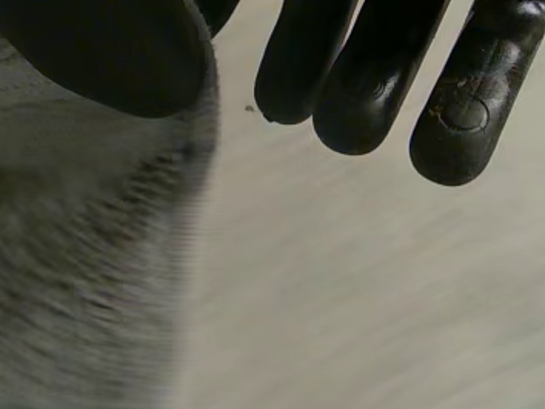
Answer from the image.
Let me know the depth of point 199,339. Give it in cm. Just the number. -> 53.4
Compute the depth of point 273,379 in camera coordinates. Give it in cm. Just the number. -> 53.7
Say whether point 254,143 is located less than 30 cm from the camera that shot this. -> No.
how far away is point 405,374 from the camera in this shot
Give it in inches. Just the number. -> 21.5
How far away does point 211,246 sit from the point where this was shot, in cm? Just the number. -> 53.9
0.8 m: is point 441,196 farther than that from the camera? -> No.
